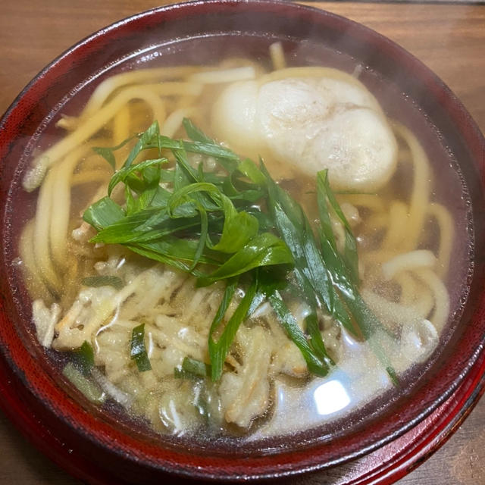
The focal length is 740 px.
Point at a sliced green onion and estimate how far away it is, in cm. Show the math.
Pixel: (139, 348)
Opposite edges: (136, 326), (142, 371)
Span in pixels = sqrt((142 - 136)**2 + (371 - 326)**2) = 45 px
True span ~ 1.7 cm
Depth = focal length * true span / span in pixels = 740 * 1.7 / 45 = 28.0 cm
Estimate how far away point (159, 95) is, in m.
0.350
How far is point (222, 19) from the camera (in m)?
0.355
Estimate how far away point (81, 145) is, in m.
0.330
